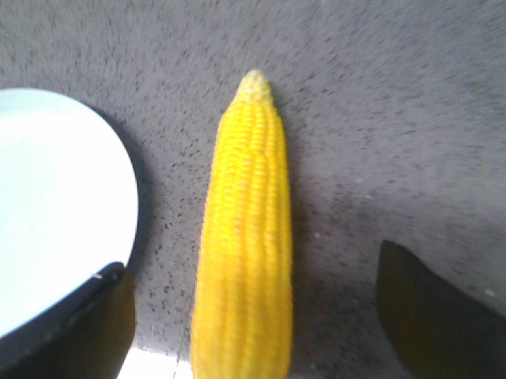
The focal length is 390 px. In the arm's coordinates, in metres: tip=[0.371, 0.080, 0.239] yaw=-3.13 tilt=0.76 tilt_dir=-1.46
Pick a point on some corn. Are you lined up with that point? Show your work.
Corn: at (241, 328)
Spot straight below the gripper: (275, 308)
Error right in the picture: about -0.016 m
Error up in the picture: about -0.008 m
Picture right, in the arm's axes = (cos(yaw), sin(yaw)) = (cos(-3.13), sin(-3.13)) = (-1.000, -0.012)
Picture up, in the arm's axes = (-sin(yaw), cos(yaw)) = (0.012, -1.000)
Move = error right * picture right + error up * picture up = -0.016 * (-1.000, -0.012) + (-0.008) * (0.012, -1.000) = (0.016, 0.008) m
Goal = tip + move = (0.371, 0.080) + (0.016, 0.008) = (0.387, 0.088) m
Length of the move = sqrt(0.016^2 + 0.008^2) = 0.018 m
Lined up (within 0.02 m)? 0.018 < 0.02, so yes
